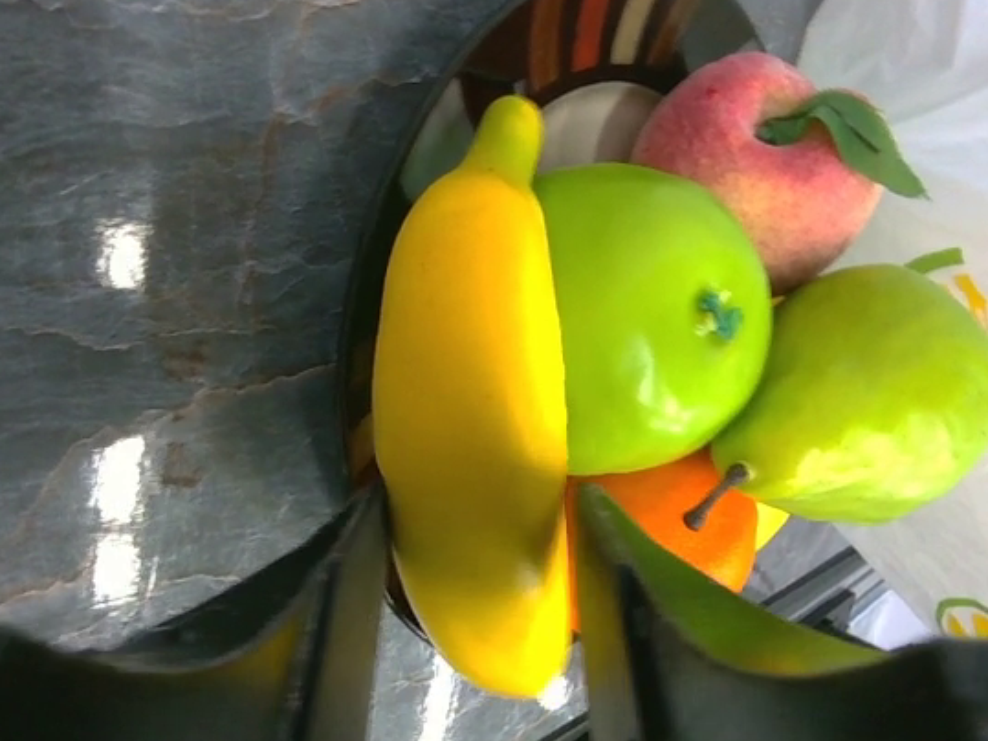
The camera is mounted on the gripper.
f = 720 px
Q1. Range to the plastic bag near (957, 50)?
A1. It's roughly 26.0 cm from the lens.

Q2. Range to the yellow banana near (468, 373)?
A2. It's roughly 12.4 cm from the lens.

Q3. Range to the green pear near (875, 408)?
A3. It's roughly 17.2 cm from the lens.

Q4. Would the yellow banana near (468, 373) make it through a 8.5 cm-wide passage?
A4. yes

